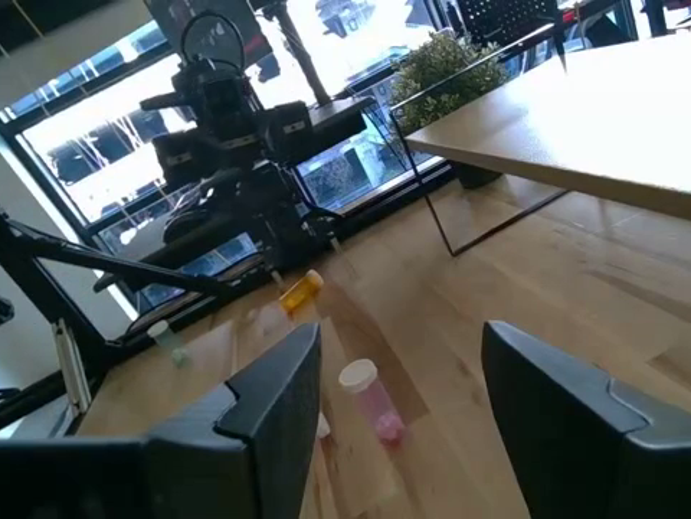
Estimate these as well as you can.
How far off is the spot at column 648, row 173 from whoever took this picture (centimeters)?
Approximately 19.7 centimeters

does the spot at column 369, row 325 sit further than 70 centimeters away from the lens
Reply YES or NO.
NO

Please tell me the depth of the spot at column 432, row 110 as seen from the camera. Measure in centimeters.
Approximately 59.4 centimeters

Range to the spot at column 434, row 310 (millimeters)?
Approximately 449 millimeters

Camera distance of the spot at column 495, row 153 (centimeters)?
Approximately 30.4 centimeters

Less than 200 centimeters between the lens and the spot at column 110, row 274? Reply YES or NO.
YES

